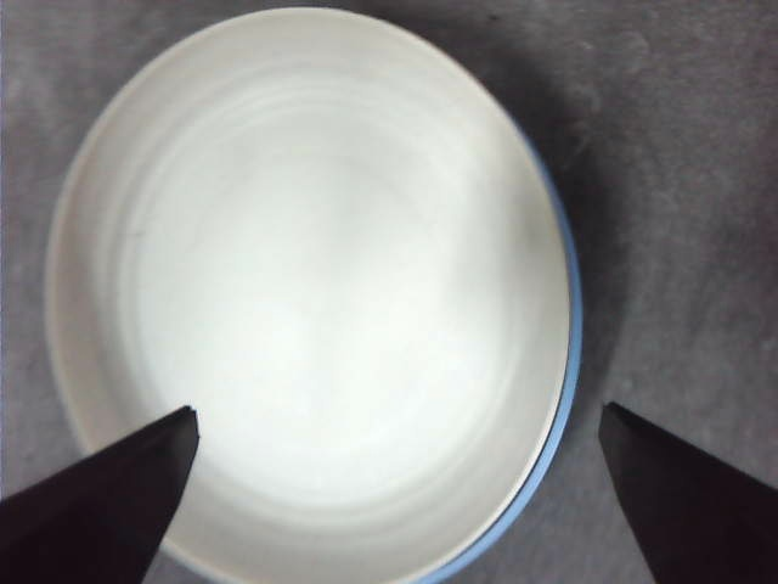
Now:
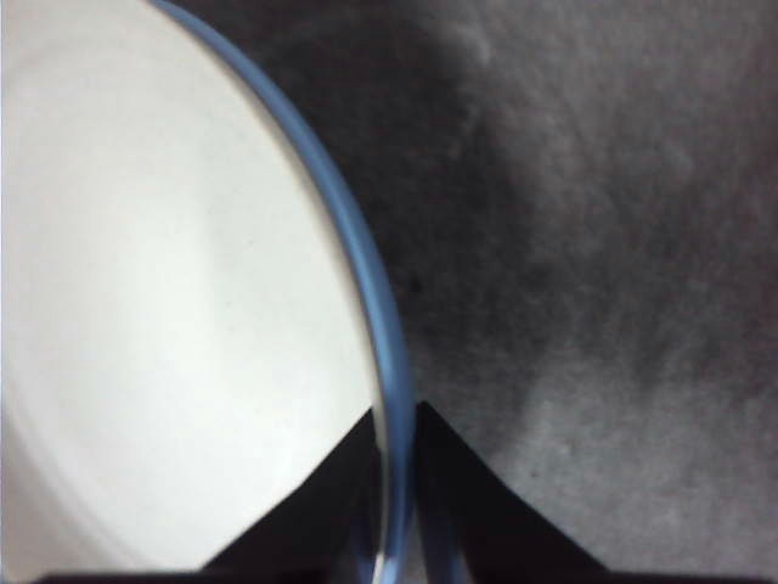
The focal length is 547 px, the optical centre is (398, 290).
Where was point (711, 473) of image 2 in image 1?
[735, 397]
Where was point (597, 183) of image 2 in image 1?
[667, 192]
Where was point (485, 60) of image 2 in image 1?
[597, 109]
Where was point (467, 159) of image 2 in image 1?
[575, 172]
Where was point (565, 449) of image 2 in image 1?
[629, 382]
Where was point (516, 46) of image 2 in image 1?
[618, 102]
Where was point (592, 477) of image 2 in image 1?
[647, 403]
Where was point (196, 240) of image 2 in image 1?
[341, 218]
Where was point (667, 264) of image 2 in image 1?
[712, 248]
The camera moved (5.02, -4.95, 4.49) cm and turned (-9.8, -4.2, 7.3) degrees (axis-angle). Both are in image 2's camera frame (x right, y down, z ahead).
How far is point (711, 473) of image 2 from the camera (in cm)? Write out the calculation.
Same point in image 1: (735, 397)
Lens distortion: small
Without the rotation = (735, 397) rotated by (9.8, 4.2, -7.3) degrees = (794, 258)
Disparity in y = 258 - 473 = -215 px
Pixels from centre = 258 - 290 = -32 px
Depth = (focal length * move down - pixels from centre * move ahead) / disparity = (547 * (-4.95) - (-32) * 4.49) / (-215) = (-2707.65 - (-143.68)) / (-215) = -2563.97 / (-215) = 11.9 cm
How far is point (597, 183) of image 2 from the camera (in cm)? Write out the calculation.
Same point in image 1: (667, 192)
Lens distortion: small
Without the rotation = (667, 192) rotated by (9.8, 4.2, -7.3) degrees = (713, 45)
Disparity in y = 45 - 183 = -138 px
Pixels from centre = 45 - 290 = -245 px
Depth = (focal length * move down - pixels from centre * move ahead) / disparity = (547 * (-4.95) - (-245) * 4.49) / (-138) = (-2707.65 - (-1100.05)) / (-138) = -1607.6 / (-138) = 11.6 cm
